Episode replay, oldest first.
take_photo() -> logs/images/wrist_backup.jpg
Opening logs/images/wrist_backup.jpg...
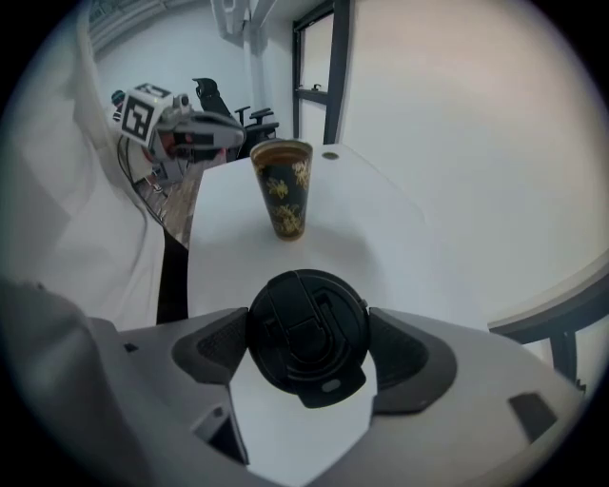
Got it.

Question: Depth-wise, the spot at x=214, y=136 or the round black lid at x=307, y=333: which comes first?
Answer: the round black lid at x=307, y=333

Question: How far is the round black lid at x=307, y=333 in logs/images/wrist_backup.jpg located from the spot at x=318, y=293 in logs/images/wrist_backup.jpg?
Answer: 1.1 inches

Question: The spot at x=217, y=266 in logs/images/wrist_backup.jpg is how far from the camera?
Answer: 10.2 inches

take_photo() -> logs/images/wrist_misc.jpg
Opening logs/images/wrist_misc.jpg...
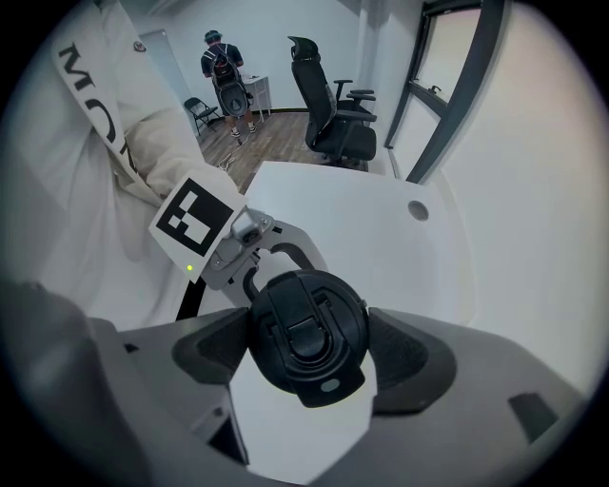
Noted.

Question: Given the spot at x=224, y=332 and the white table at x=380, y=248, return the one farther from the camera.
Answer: the white table at x=380, y=248

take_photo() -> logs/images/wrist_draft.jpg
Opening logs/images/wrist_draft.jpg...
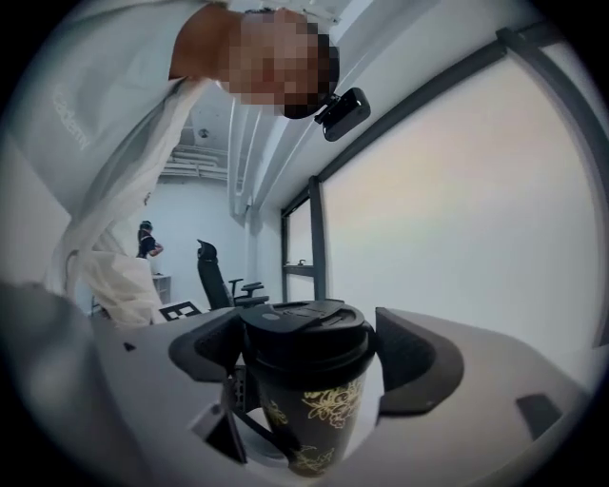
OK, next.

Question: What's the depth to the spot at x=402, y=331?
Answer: 2.6 inches

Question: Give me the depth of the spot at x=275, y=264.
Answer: 79.9 inches

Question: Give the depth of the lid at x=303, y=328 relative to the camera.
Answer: 3.0 inches

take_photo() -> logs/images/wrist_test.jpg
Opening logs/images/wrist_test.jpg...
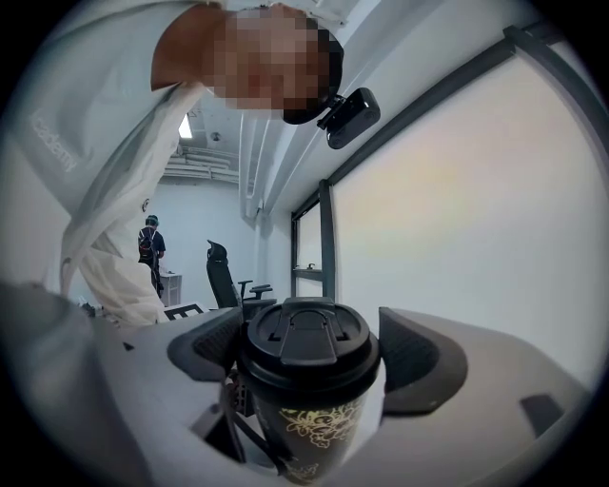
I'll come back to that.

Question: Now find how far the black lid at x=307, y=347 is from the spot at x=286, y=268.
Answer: 80.0 inches

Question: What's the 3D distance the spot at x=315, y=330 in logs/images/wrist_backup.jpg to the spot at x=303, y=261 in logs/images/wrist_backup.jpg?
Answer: 7.2 inches

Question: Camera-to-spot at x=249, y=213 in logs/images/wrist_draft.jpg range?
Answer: 97.4 inches

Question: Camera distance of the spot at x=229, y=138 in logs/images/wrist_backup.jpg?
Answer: 6.4 inches

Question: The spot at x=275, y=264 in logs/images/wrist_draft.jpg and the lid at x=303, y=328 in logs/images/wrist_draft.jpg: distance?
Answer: 79.6 inches

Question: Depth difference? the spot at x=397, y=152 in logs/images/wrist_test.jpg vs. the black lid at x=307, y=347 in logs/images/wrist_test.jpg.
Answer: 24.5 inches

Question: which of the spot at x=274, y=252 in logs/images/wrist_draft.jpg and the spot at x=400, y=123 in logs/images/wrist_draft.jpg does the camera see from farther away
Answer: the spot at x=274, y=252 in logs/images/wrist_draft.jpg

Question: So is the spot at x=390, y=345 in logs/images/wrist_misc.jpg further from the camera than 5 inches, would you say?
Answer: no

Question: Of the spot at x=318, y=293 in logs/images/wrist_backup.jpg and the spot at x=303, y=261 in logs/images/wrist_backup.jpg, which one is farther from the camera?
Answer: the spot at x=303, y=261 in logs/images/wrist_backup.jpg

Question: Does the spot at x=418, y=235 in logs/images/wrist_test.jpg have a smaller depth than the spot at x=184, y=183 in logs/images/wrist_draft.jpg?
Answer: yes

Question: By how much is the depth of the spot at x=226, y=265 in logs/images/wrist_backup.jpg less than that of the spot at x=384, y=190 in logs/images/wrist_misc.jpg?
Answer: 4.2 inches

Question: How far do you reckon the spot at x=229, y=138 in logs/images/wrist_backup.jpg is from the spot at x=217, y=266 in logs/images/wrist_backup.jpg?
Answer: 9.0 inches

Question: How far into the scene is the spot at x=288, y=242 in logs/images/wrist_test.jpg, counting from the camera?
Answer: 84.0 inches

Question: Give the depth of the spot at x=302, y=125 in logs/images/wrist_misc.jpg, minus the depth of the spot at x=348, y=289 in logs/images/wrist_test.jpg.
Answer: 34.6 inches

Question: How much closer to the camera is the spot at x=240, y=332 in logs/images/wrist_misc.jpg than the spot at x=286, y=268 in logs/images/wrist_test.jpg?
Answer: 77.3 inches

